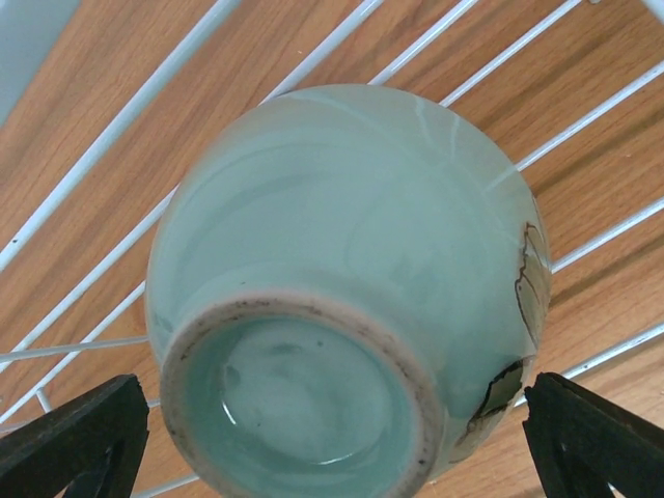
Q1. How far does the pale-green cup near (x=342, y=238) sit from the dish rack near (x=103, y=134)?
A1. 19.9 centimetres

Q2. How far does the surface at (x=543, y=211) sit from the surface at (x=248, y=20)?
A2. 14.7 centimetres

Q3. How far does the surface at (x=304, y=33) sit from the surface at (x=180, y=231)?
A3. 11.9 centimetres

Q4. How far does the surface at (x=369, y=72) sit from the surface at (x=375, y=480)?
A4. 14.2 centimetres

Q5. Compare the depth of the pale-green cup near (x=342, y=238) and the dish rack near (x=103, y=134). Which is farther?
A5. The dish rack

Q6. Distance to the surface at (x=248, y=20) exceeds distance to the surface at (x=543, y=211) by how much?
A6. 4.0 centimetres

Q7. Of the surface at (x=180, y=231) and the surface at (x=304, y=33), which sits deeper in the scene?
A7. The surface at (x=304, y=33)

